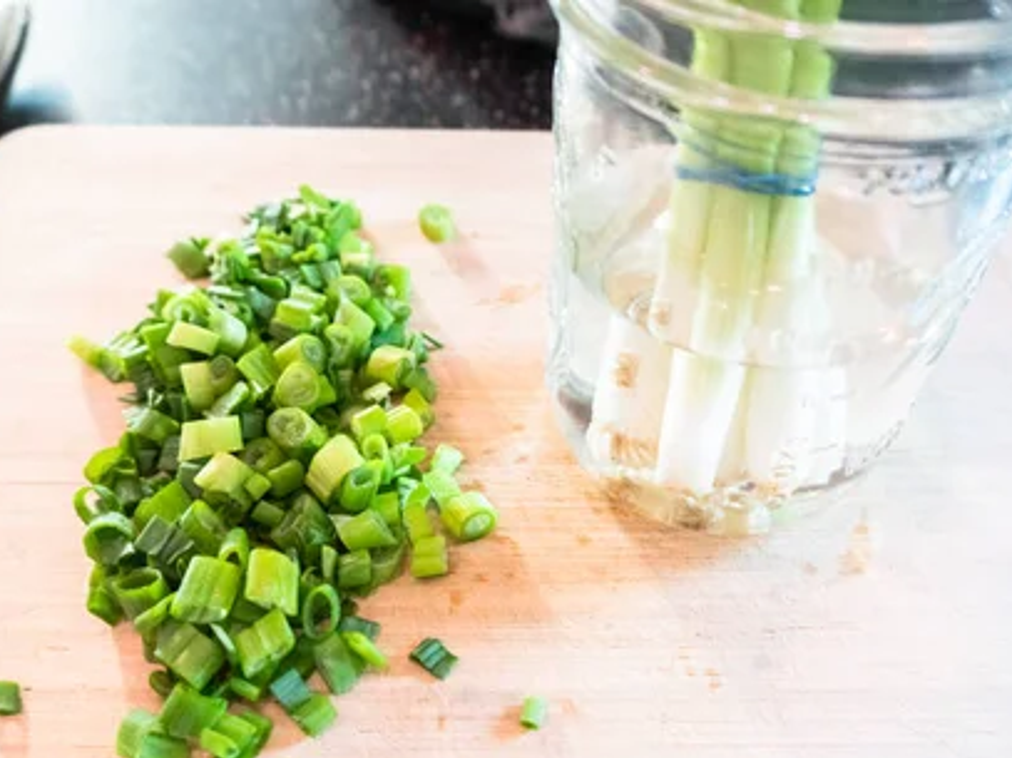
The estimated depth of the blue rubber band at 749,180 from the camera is 30.0 centimetres.
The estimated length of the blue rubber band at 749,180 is 2.3 centimetres.
